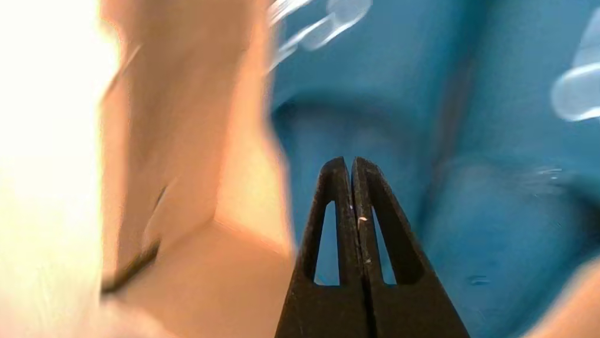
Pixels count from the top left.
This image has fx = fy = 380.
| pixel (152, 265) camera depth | 0.25 metres |
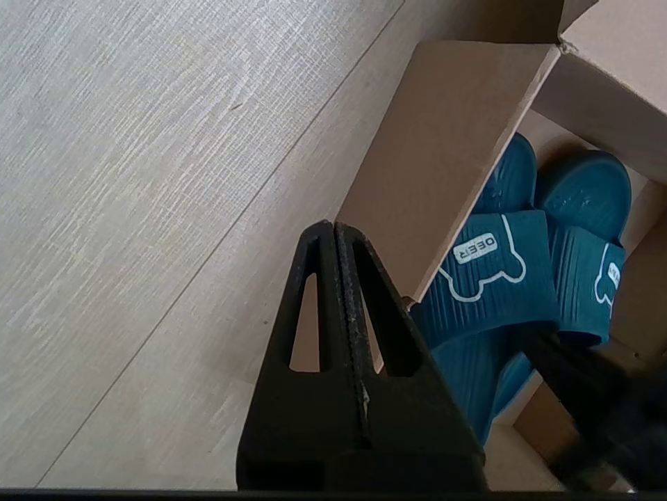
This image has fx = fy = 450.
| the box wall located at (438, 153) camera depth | 0.27 metres |
